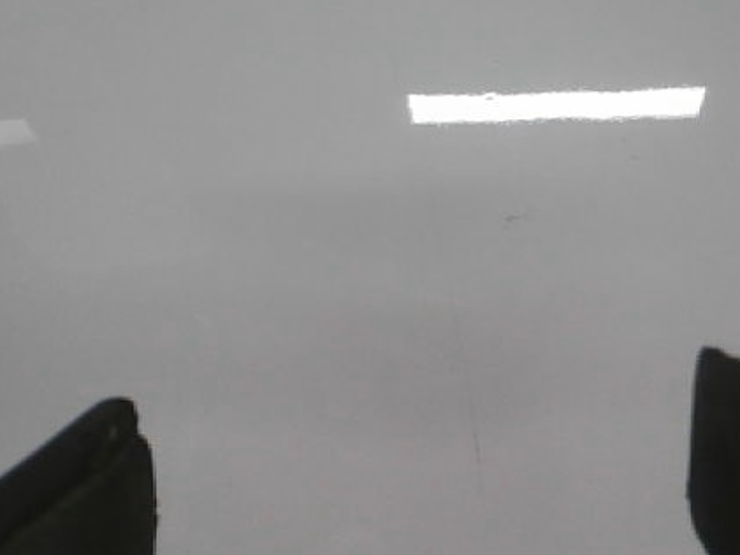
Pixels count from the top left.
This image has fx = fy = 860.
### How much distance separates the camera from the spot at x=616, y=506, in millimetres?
Roughly 369 mm.

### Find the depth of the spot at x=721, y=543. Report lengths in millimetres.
Roughly 108 mm.

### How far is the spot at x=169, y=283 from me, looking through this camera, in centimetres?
Roughly 37.9 cm.

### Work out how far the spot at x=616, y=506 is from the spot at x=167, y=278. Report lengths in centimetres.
Roughly 21.4 cm.

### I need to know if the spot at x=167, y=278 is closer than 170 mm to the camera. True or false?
False.

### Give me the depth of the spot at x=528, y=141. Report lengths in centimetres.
Roughly 34.9 cm.

